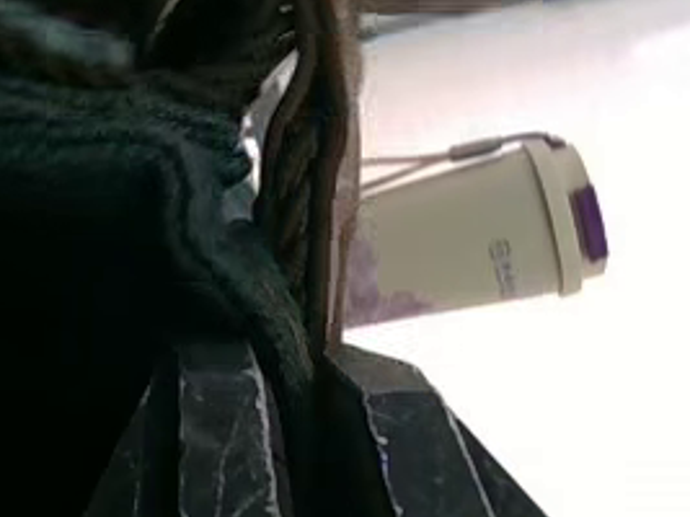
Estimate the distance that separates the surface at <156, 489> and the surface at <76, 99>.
about 41 millimeters
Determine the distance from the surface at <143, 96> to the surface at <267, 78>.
about 16 millimeters
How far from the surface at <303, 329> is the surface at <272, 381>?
about 7 millimeters
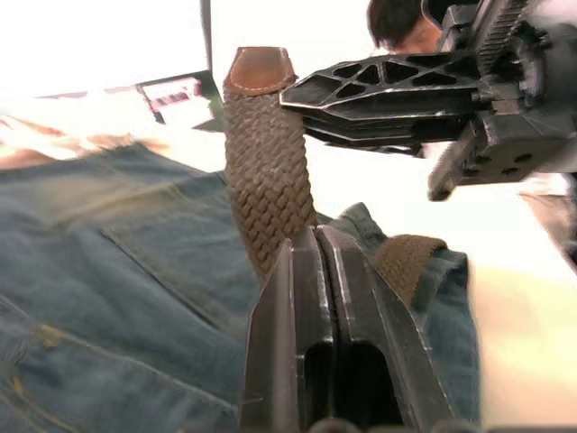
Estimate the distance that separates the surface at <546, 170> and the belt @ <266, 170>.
about 112 millimeters
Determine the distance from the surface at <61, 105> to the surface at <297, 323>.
about 565 millimeters
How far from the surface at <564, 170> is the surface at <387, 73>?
about 83 millimeters
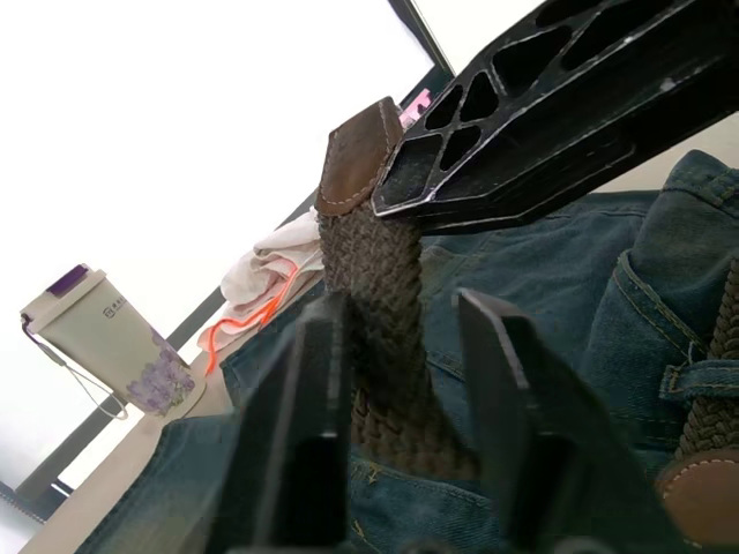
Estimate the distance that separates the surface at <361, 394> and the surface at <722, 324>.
about 136 millimeters
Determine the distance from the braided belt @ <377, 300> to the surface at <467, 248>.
about 278 millimeters
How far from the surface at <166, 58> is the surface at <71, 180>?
about 295 millimeters
